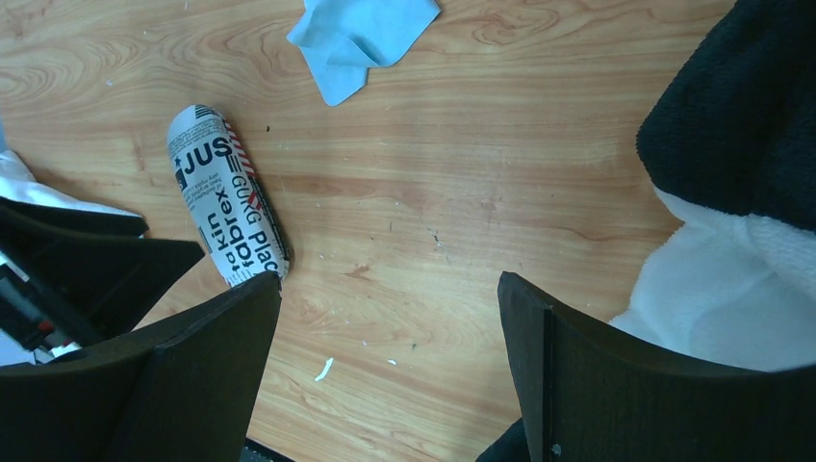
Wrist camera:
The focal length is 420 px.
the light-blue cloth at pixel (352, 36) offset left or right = 27 millimetres to the left
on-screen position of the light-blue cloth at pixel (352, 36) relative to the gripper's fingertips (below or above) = above
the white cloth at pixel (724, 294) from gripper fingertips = 106 millimetres
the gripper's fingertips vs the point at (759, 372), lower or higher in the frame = higher
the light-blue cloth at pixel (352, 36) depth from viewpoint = 259 millimetres
